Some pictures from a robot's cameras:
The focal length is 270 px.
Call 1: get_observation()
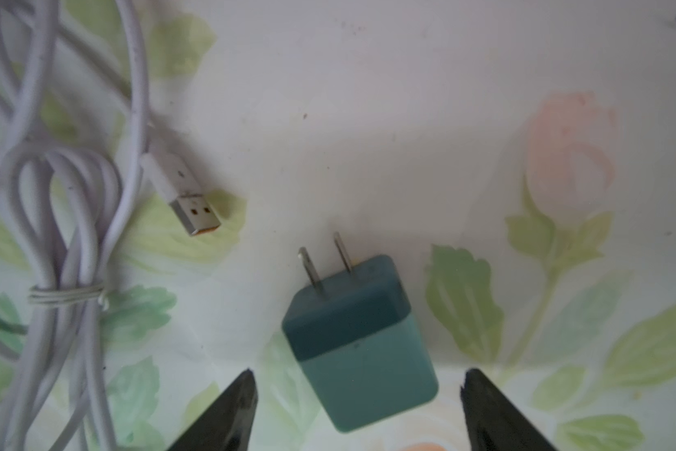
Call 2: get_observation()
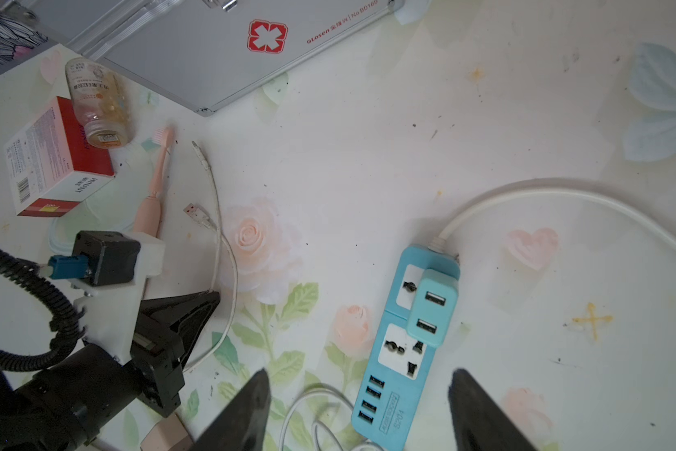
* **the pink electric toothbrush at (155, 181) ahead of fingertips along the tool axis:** 26 centimetres
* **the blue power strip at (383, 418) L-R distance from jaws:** right by 2 centimetres
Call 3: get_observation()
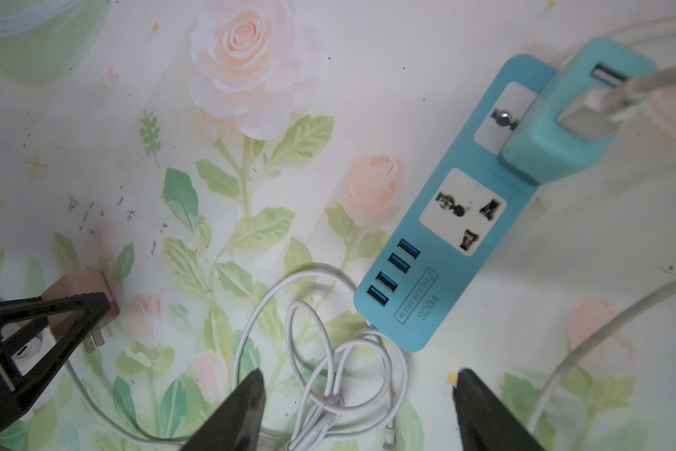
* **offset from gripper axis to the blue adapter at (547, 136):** right by 7 centimetres and up by 7 centimetres
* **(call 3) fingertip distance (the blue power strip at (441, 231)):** 9 centimetres
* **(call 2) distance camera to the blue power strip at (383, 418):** 23 centimetres
